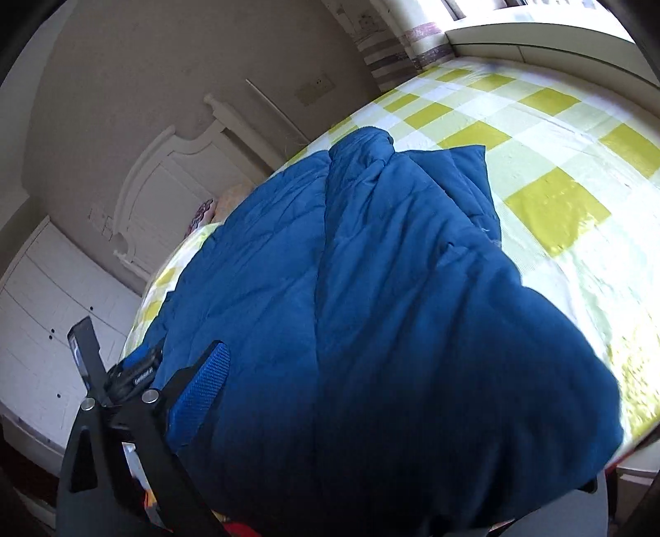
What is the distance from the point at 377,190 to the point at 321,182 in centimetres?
7.1

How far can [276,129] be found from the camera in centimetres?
109.2

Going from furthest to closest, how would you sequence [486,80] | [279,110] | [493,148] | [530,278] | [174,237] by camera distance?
[174,237]
[279,110]
[486,80]
[493,148]
[530,278]

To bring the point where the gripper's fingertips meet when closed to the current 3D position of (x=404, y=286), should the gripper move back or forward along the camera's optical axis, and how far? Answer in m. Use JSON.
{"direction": "back", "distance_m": 0.023}

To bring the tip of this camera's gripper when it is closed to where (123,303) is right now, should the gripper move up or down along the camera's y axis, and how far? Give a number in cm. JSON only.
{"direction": "down", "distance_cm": 25.7}

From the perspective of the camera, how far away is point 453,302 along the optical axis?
0.087m

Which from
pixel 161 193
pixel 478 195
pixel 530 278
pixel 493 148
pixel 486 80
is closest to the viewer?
pixel 530 278

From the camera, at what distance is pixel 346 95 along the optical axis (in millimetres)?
992

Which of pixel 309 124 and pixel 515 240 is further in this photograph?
pixel 309 124

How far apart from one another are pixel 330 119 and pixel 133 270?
1.951m

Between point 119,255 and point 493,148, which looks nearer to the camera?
point 493,148

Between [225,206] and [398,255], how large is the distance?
1191mm

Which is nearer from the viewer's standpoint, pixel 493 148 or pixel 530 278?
pixel 530 278

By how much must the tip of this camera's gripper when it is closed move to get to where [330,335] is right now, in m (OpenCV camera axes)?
(-0.002, -0.007, -0.015)

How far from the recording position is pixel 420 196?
13.4cm

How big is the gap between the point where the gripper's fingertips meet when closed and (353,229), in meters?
0.065

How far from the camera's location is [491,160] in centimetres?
16.0

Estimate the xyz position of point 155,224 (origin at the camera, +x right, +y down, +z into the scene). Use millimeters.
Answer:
(-1201, -322, 1389)

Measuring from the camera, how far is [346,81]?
0.943 m

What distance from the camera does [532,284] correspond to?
0.100 m

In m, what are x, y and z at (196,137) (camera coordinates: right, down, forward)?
(-0.718, -0.710, 1.061)

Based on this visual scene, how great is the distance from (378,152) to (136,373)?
0.323 metres

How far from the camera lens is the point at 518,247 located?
11.5 centimetres

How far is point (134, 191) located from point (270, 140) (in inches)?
37.77

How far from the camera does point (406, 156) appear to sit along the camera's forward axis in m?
0.164

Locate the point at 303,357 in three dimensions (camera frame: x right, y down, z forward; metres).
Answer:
(-0.013, 0.040, 0.113)

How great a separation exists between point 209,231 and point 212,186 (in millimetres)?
775
